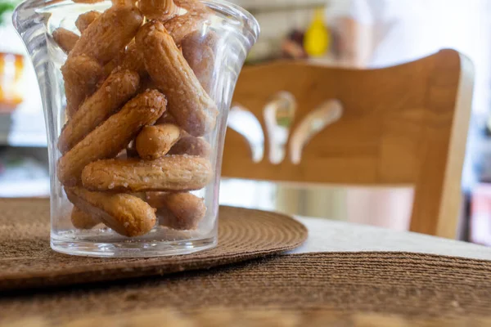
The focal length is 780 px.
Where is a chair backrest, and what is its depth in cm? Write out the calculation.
Position in the image: (370, 131)
Endpoints: (235, 101), (463, 141)
Span in the image = √((463 - 235)² + (141 - 101)²) = 231 px
Actual span ≈ 28.7 cm
Distance from the camera = focal length × actual span / span in the image = 780 × 28.7 / 231 = 96.9 cm
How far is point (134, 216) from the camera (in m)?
0.53
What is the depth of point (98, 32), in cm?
54.4
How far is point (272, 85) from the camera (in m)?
1.02
